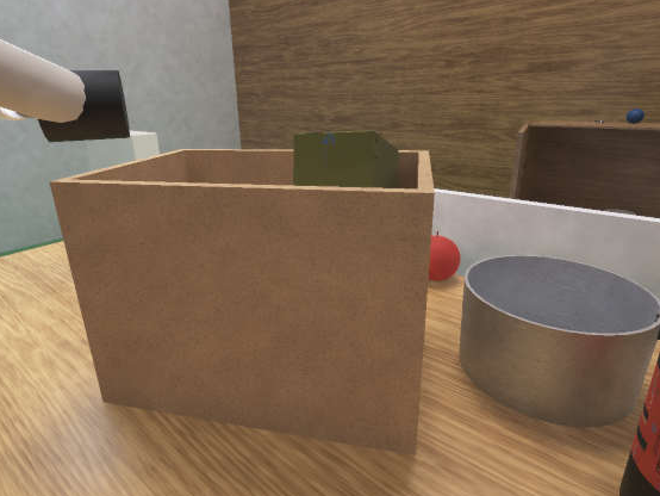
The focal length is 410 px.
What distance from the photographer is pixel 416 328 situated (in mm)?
299

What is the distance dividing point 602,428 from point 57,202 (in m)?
0.502

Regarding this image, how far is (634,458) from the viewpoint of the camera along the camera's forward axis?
0.289 metres

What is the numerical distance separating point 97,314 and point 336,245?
23.3 centimetres

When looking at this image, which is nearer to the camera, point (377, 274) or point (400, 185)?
point (377, 274)

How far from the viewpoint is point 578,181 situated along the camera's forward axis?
4.601 feet

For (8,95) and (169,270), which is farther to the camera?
(8,95)

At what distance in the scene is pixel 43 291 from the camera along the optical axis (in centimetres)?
62.5

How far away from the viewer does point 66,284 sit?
2.127 ft

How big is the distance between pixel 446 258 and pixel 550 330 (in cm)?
26.8

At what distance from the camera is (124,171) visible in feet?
1.279

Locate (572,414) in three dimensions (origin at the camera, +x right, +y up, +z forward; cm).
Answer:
(21.1, -14.4, 36.5)

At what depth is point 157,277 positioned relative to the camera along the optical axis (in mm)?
332

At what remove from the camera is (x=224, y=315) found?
0.331 metres

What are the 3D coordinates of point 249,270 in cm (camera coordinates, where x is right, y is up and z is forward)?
(-6.2, -1.7, 31.1)

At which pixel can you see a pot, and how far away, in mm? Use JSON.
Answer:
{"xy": [552, 357], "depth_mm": 351}

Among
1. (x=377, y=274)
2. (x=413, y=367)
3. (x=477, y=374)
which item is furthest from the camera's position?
(x=477, y=374)

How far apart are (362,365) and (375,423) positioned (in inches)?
2.22
